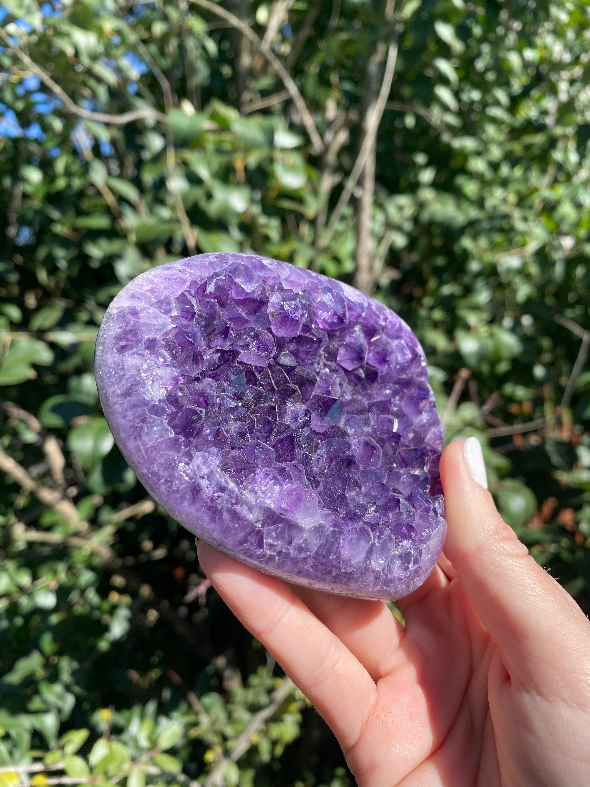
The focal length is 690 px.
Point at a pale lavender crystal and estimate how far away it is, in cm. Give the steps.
Position in the image: (278, 419)
Edges: (129, 285), (436, 559)
Size in the image = √((436 - 129)² + (559 - 285)²) = 411 px
Physical size ≈ 11.0 cm
Distance from the camera = focal length · physical size / size in the image = 690 · 11.0 / 411 = 18.5 cm
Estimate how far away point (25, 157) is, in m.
0.275
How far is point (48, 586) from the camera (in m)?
0.276
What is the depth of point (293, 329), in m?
0.188
